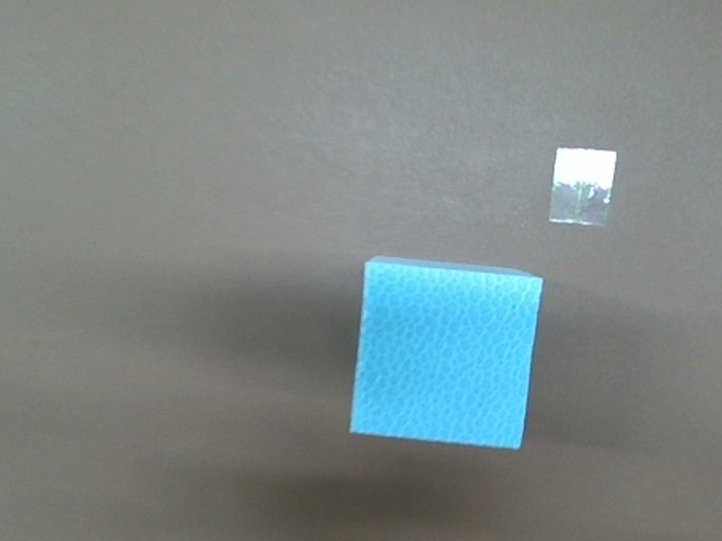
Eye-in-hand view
[request] teleop here, will the blue block fit between the pads at 3 cm open?
[reply] no
